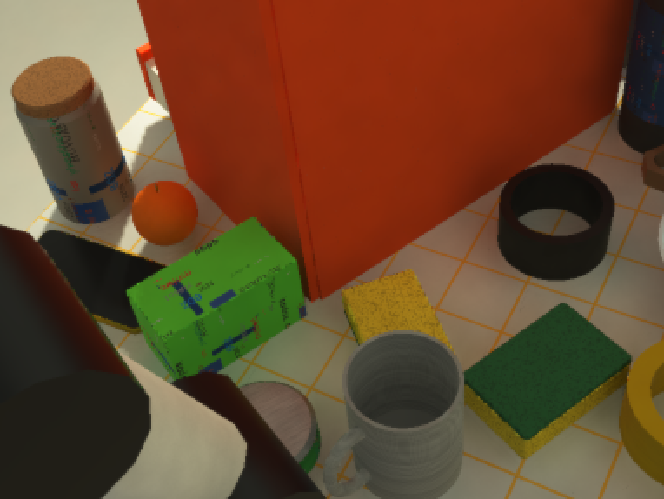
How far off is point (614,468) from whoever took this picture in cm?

Roughly 71.2 cm.

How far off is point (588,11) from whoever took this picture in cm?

Roughly 83.1 cm.

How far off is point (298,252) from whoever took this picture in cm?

Roughly 79.8 cm.

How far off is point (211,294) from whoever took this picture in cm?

Roughly 75.6 cm.

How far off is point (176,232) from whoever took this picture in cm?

Roughly 86.7 cm.

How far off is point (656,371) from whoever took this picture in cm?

Roughly 70.9 cm.

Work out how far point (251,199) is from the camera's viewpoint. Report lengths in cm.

Roughly 82.7 cm.

